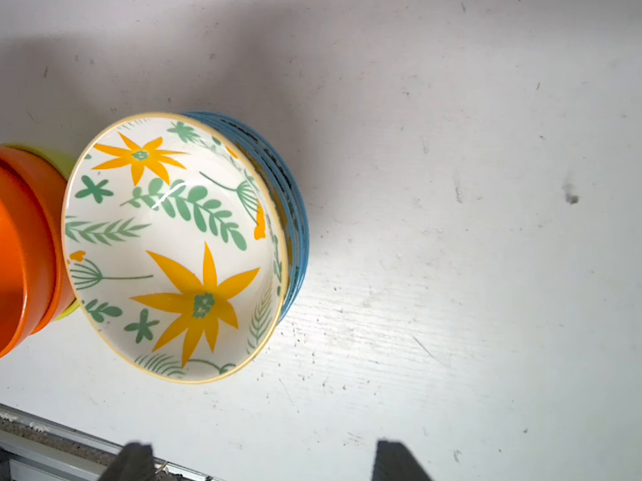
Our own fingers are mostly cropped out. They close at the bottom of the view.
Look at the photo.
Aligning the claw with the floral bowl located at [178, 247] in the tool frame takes 2.0 inches to the left and 1.4 inches down.
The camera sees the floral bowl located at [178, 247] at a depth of 9.9 inches.
